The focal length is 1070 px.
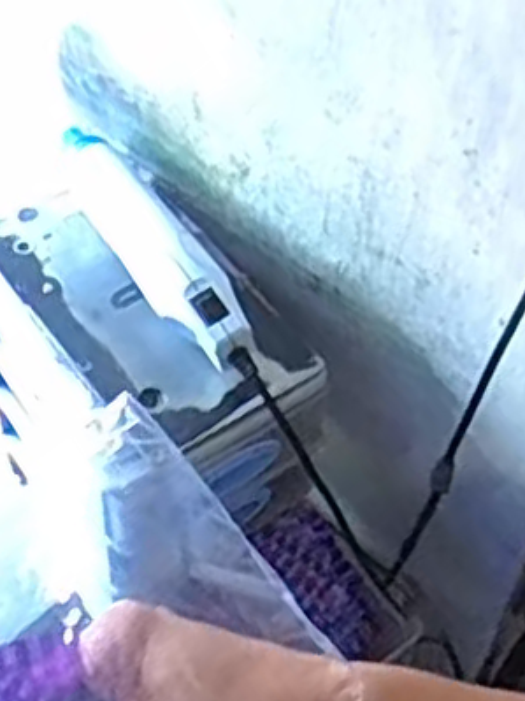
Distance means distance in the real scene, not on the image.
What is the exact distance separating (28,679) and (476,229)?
30.7cm

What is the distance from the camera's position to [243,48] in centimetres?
59.6

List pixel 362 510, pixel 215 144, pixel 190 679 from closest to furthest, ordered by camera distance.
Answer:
1. pixel 190 679
2. pixel 215 144
3. pixel 362 510

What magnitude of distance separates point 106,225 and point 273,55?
0.173 m

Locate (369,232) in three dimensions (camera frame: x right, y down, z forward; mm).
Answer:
(62, -68, 620)

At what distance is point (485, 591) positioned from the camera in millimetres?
785

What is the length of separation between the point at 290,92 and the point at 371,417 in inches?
10.20

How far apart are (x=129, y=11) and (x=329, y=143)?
17.0cm

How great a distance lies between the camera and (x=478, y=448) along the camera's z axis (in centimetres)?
67.5

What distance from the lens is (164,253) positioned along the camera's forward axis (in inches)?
25.47

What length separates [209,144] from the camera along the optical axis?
67.8 cm

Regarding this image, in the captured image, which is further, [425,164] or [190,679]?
[425,164]

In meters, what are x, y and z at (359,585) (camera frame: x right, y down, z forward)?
(0.064, 0.156, 0.738)

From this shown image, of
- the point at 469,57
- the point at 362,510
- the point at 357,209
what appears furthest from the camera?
the point at 362,510

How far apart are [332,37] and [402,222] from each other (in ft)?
0.370

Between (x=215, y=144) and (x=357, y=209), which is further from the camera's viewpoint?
(x=215, y=144)

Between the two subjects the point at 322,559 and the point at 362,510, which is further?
the point at 362,510

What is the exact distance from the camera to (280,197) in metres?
0.660

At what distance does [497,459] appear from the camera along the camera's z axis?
66.8cm

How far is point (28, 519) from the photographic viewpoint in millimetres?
850

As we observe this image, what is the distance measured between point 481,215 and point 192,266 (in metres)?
0.177

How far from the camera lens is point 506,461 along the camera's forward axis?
663mm

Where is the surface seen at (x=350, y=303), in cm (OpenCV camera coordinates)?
(5.5, -3.0, 67.4)
